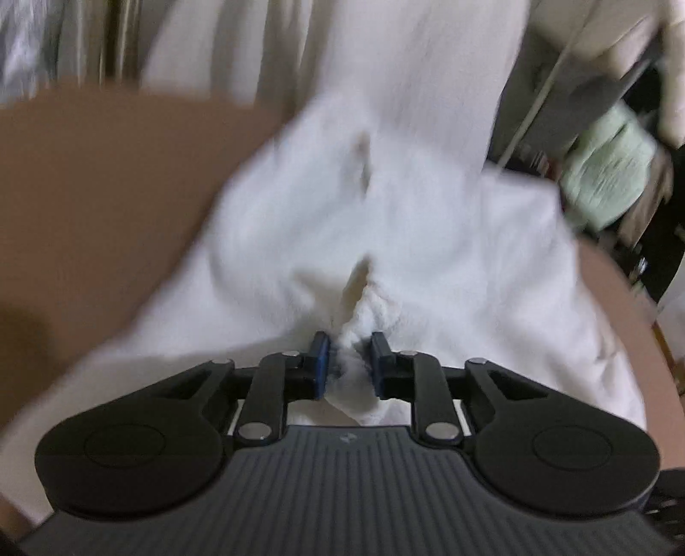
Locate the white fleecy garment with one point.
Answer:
(385, 205)

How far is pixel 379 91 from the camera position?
23.90 inches

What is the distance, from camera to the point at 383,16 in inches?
20.22

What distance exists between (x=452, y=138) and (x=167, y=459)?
31.30 inches

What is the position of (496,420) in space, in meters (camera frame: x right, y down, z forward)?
(0.034, 0.033, 0.061)

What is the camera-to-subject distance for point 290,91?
0.630m

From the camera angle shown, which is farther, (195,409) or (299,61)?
(299,61)

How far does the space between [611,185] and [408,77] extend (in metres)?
0.789

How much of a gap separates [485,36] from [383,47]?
27.7cm

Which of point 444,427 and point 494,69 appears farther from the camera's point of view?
point 494,69

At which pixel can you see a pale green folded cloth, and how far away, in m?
[607,170], 0.751 m

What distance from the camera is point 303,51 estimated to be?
55.8 centimetres

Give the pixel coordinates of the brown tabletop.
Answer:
(99, 183)

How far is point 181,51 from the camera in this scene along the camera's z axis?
559 millimetres

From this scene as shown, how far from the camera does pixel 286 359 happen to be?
0.100 metres

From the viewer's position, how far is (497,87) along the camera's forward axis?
2.071 feet

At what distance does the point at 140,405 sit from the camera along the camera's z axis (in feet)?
0.198

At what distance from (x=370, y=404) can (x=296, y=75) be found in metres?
0.697

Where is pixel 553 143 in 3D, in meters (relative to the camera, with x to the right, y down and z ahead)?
(0.620, -0.398, 0.755)

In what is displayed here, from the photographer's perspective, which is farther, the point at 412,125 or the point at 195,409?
the point at 412,125
